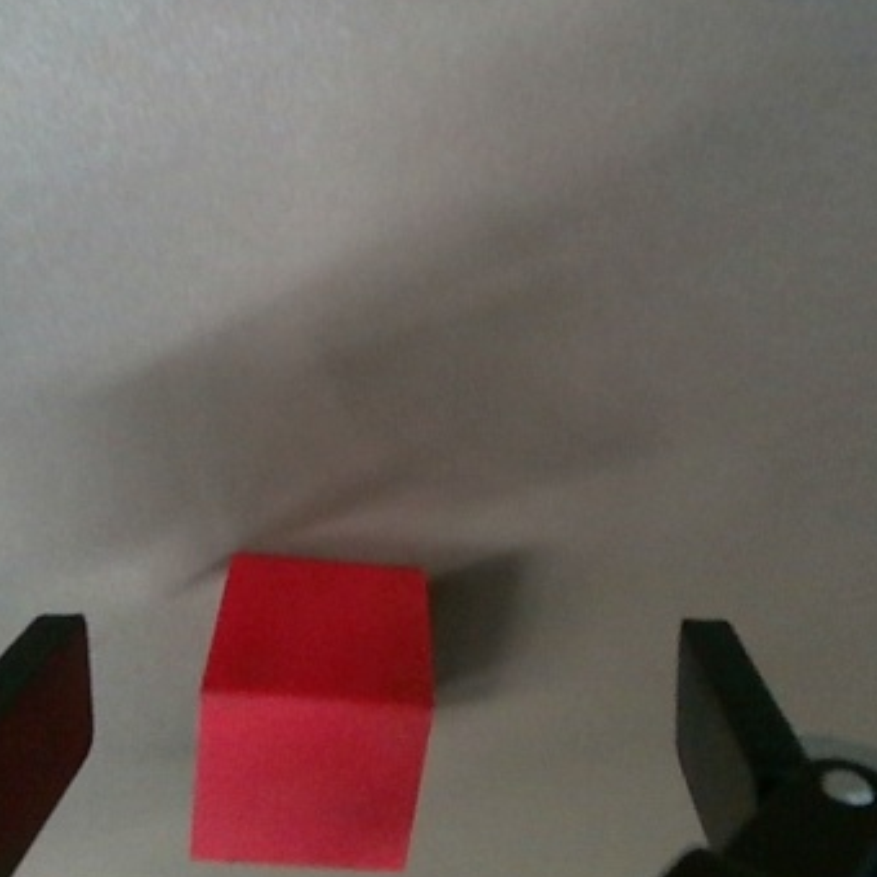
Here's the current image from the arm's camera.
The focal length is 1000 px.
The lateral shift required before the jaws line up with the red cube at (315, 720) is 1 centimetre left.
